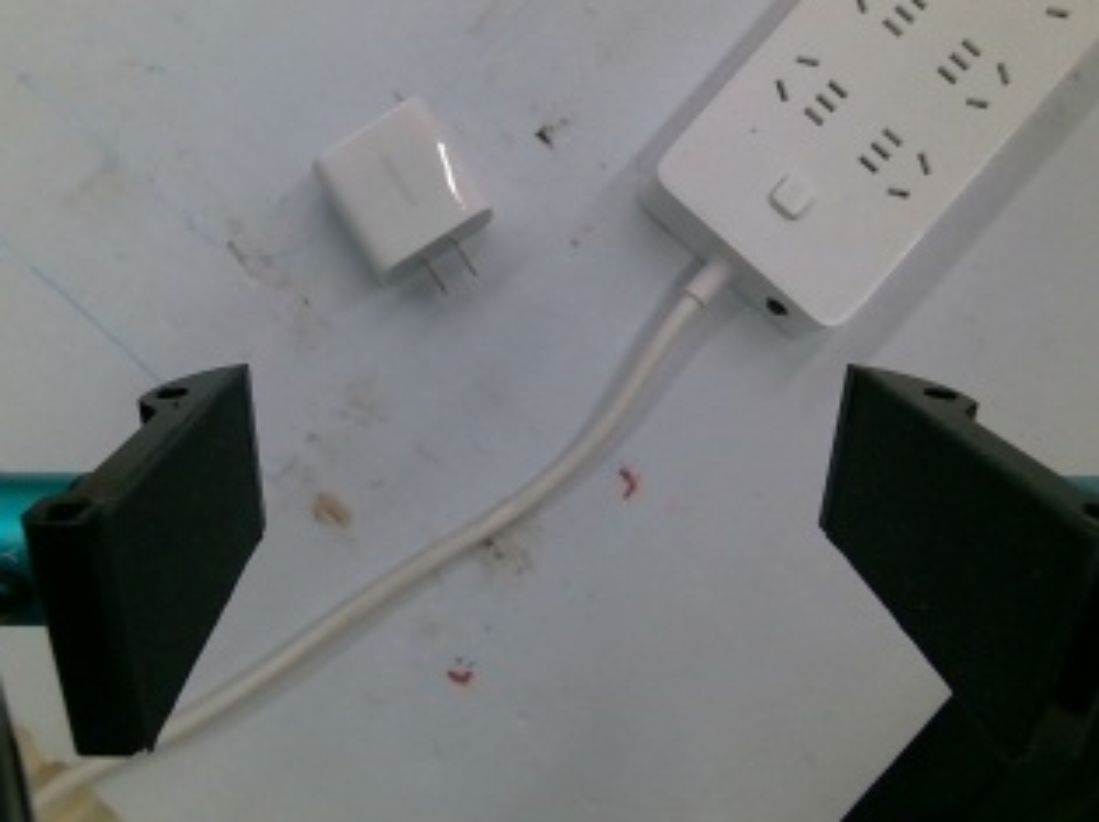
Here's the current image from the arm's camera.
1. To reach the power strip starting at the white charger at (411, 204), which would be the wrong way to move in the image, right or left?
Left
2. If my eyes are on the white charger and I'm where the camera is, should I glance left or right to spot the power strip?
Right
